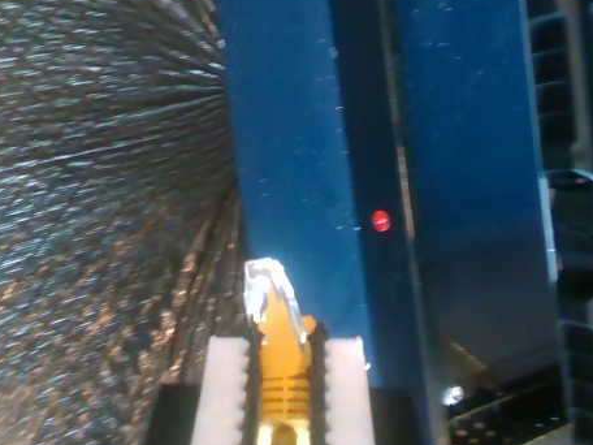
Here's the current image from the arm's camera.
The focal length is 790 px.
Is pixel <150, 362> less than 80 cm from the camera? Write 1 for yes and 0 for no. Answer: 1
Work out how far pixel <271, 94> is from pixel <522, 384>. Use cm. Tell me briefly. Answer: ~22.4 cm
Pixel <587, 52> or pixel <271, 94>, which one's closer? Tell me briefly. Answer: Should be pixel <587, 52>.
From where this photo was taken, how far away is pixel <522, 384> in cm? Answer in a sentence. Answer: It's 46.5 cm away.
